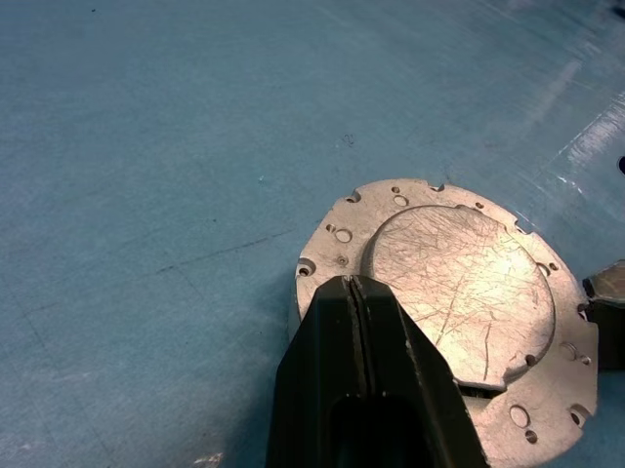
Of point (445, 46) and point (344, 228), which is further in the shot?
point (445, 46)

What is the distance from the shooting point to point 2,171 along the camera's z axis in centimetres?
15.3

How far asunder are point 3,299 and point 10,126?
90 millimetres

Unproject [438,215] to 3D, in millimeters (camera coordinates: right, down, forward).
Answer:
(41, -7, 127)

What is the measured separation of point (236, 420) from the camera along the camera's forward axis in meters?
0.121

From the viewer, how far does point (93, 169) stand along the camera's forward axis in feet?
0.545

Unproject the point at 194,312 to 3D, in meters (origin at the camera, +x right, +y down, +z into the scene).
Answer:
(-0.043, 0.028, 0.138)

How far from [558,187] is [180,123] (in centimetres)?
24.4

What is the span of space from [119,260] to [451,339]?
11.8cm

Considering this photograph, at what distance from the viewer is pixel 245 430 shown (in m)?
0.120

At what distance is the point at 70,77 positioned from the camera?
199 mm

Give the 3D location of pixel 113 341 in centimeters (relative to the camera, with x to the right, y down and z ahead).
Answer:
(-6.5, 3.5, 12.5)

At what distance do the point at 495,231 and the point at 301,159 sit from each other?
0.109m

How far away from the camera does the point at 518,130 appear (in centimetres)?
29.8

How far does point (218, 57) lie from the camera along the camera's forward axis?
0.245 metres

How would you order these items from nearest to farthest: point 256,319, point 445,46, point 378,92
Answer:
1. point 256,319
2. point 378,92
3. point 445,46

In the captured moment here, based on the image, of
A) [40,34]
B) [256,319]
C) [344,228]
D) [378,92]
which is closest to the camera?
[344,228]

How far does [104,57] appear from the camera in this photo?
0.217m

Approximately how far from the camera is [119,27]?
0.239 metres

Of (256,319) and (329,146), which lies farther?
(329,146)

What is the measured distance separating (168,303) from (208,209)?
48 mm

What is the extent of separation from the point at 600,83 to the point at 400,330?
49.0cm

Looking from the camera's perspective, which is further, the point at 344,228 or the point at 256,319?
the point at 256,319
